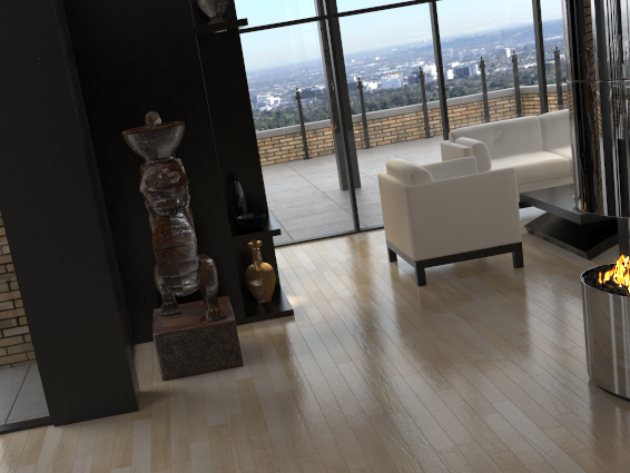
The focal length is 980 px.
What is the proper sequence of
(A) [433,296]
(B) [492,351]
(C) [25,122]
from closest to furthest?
1. (C) [25,122]
2. (B) [492,351]
3. (A) [433,296]

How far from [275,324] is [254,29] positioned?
135 inches

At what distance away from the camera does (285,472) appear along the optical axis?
173 inches

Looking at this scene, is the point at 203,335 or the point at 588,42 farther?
the point at 203,335

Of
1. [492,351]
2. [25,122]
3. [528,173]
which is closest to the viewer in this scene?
[25,122]

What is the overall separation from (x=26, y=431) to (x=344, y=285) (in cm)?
301

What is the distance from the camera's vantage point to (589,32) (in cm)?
439

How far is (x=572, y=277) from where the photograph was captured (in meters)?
6.93

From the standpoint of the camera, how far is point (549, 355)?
5431 mm

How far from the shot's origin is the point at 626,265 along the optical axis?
15.4ft

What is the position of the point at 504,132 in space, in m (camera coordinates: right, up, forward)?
(1.76, 0.95, 9.41)

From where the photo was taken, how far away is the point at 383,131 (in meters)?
9.61

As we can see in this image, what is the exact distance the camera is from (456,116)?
9.69 meters

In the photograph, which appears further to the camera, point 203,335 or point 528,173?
point 528,173

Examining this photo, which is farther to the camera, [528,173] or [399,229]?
[528,173]

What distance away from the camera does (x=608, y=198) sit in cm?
447

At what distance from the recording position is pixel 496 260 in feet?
25.4

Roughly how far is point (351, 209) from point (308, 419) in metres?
4.84

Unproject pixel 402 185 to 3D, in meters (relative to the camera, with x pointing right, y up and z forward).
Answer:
(0.64, 0.37, 7.30)

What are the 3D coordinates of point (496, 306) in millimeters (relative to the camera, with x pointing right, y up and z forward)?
(1195, -465, 6508)

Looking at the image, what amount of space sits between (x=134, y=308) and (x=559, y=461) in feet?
11.8

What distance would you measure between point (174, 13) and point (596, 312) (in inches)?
136

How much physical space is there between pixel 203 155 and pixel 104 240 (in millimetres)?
1534
